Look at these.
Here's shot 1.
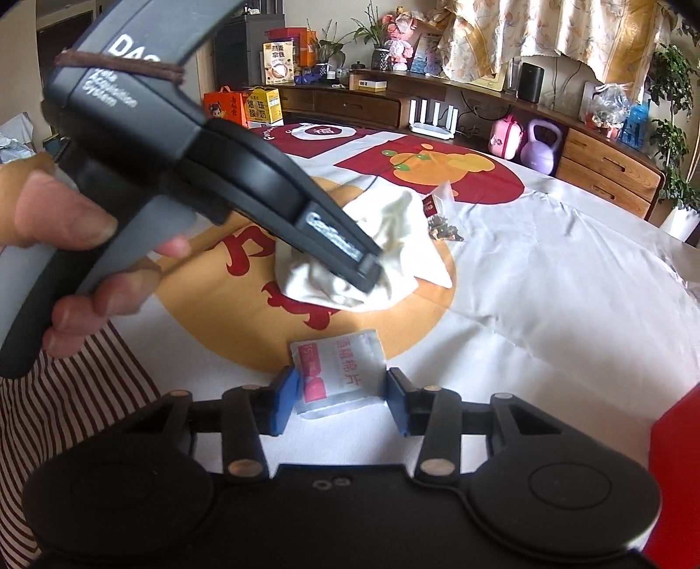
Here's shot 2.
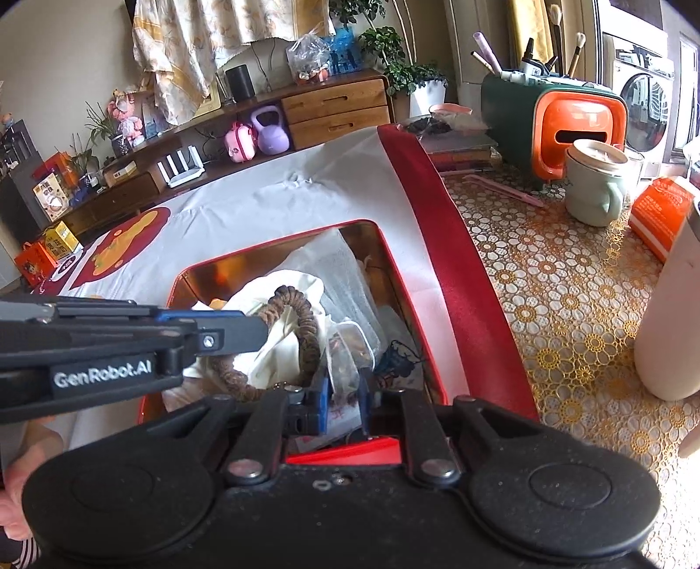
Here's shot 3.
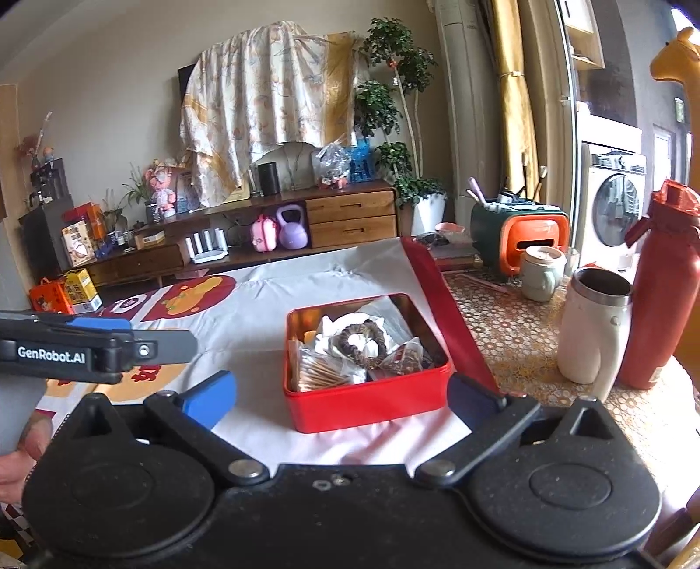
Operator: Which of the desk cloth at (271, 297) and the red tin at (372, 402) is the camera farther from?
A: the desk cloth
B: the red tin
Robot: A: the desk cloth
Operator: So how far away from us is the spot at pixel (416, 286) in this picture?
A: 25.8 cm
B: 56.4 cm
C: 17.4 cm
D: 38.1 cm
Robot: B: 56.4 cm
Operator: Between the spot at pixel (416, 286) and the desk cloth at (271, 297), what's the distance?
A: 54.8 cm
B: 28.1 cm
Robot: B: 28.1 cm
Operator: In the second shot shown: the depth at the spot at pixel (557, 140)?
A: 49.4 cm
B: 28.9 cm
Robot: B: 28.9 cm
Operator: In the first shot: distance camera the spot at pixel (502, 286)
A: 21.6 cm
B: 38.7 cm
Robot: A: 21.6 cm
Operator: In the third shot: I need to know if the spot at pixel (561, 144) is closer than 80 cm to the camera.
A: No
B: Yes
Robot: A: No
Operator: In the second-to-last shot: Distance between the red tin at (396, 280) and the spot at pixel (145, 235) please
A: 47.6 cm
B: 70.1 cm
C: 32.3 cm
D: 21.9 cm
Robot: A: 47.6 cm
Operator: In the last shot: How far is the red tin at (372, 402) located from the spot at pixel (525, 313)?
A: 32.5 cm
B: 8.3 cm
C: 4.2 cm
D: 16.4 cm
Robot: A: 32.5 cm
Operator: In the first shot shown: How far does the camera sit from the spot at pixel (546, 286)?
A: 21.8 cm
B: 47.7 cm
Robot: A: 21.8 cm
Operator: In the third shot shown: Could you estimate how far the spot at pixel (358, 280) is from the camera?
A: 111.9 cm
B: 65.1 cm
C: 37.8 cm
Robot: B: 65.1 cm
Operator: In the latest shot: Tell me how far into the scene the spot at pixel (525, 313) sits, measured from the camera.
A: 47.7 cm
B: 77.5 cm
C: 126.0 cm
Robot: A: 47.7 cm
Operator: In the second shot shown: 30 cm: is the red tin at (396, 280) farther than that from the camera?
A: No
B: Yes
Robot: A: No
